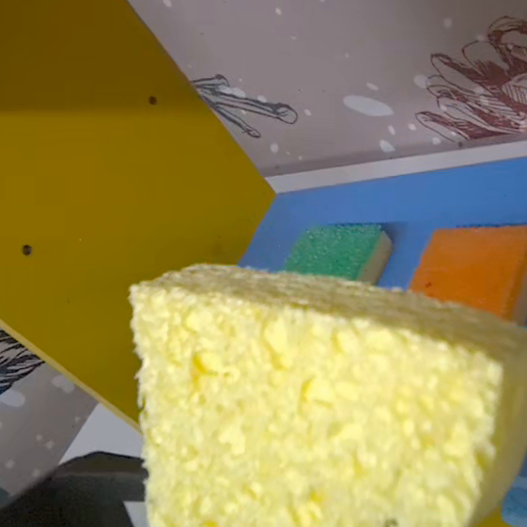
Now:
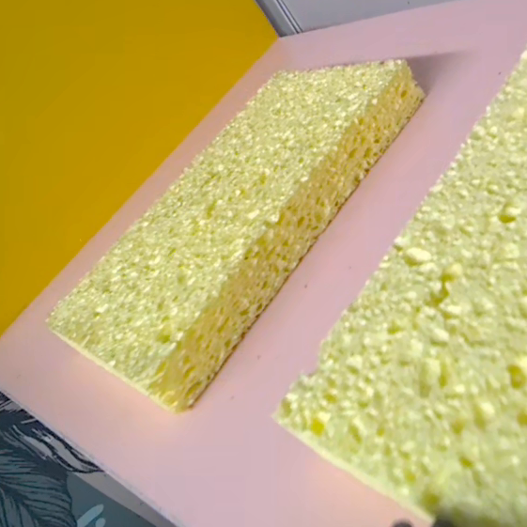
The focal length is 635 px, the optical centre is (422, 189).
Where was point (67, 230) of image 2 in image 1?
out of view
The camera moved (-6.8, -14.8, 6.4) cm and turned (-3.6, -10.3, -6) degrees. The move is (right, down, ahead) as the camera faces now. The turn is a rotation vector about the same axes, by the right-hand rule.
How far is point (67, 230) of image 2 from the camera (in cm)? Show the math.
Same point in image 1: out of view, so can't triangulate
Estimated depth ≈ 26.9 cm
